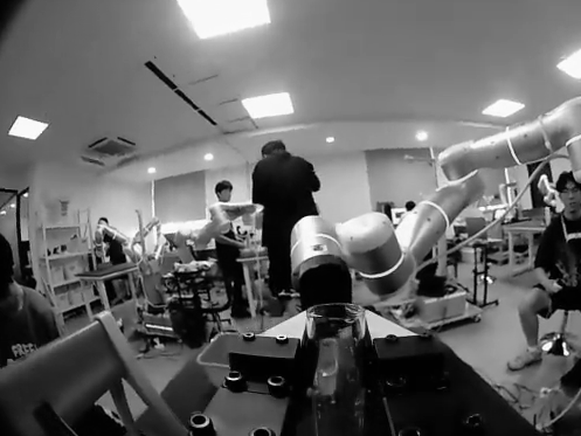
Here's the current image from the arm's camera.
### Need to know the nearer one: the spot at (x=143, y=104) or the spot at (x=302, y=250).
spot at (x=302, y=250)

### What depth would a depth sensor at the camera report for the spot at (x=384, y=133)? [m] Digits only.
4.12

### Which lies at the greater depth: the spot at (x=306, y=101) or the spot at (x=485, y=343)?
spot at (x=306, y=101)

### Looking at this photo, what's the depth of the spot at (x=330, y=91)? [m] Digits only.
2.76

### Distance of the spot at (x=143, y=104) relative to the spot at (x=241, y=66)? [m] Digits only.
1.29

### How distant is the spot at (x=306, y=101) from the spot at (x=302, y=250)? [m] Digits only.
3.00

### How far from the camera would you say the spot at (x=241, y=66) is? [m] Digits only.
2.06

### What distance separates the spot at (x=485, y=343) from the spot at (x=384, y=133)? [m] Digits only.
3.81

